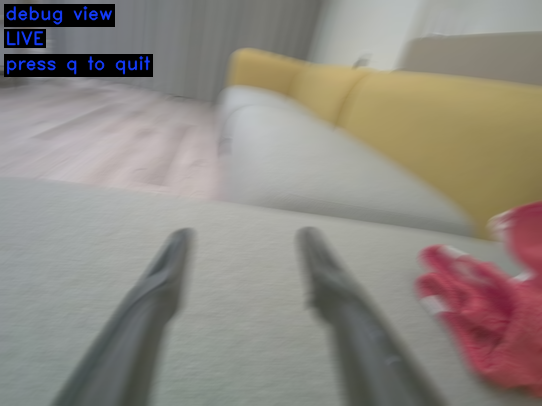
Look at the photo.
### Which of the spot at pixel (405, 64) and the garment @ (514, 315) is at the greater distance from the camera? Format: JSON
{"value": "spot at pixel (405, 64)"}

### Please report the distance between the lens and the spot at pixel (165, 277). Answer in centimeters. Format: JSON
{"value_cm": 7}

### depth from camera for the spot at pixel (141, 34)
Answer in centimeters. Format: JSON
{"value_cm": 297}

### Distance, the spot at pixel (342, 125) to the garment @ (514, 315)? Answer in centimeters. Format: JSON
{"value_cm": 151}

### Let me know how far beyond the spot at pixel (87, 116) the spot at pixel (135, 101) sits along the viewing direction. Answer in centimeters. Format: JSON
{"value_cm": 80}

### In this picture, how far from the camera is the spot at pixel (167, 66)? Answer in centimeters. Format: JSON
{"value_cm": 315}

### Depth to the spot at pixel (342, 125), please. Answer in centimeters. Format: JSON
{"value_cm": 162}

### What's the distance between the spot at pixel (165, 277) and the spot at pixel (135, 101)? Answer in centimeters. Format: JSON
{"value_cm": 296}

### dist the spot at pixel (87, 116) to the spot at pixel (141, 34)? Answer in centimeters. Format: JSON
{"value_cm": 178}

